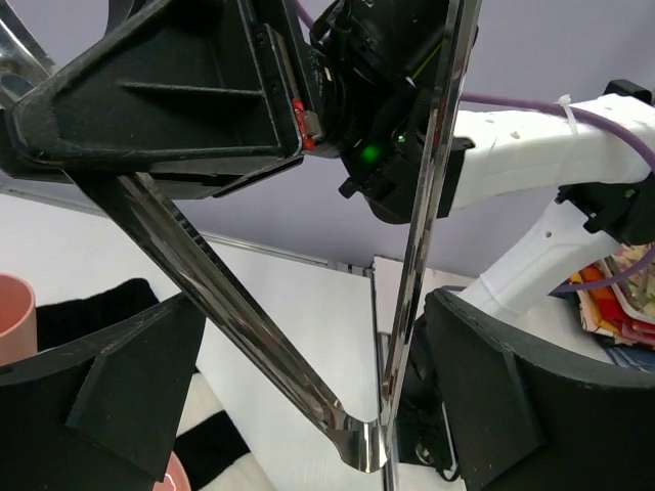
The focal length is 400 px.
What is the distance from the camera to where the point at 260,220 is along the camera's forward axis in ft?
2.424

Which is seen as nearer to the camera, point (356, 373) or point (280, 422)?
point (280, 422)

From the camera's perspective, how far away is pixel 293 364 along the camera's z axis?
0.156m

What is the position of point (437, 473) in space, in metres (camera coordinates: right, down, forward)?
(0.132, 0.274, 0.491)

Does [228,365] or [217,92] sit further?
[228,365]

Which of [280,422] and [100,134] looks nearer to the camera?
[100,134]

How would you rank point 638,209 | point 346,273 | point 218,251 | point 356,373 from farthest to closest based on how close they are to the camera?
point 346,273
point 218,251
point 356,373
point 638,209

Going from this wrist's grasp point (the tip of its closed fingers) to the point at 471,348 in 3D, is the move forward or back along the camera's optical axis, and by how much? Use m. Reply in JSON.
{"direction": "back", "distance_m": 0.045}

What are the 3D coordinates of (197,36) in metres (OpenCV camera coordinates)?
(-0.049, -0.078, 0.144)

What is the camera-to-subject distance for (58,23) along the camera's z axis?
553 millimetres

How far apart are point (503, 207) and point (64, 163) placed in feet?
2.393

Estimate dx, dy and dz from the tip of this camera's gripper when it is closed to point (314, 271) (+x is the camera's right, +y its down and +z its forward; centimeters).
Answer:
(-2.2, 2.0, 56.9)

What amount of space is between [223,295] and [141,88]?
0.068 meters

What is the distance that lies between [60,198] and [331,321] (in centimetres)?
52.4

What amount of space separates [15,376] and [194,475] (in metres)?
0.411

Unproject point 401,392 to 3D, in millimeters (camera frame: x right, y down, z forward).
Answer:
(96, 191, 540)

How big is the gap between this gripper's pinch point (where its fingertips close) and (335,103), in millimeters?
115

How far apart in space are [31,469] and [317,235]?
27.41 inches

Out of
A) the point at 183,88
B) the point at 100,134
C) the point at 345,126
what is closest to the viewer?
the point at 100,134

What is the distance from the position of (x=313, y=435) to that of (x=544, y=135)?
1.333 ft

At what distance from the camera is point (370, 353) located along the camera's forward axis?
60.9cm

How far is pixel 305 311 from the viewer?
0.637m

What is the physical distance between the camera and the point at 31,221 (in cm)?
62.3

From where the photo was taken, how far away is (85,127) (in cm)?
10.1

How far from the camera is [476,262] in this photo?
2.613 ft

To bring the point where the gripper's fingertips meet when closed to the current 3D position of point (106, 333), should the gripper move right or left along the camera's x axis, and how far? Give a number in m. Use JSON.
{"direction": "left", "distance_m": 0.049}

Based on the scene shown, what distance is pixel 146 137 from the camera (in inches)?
4.55
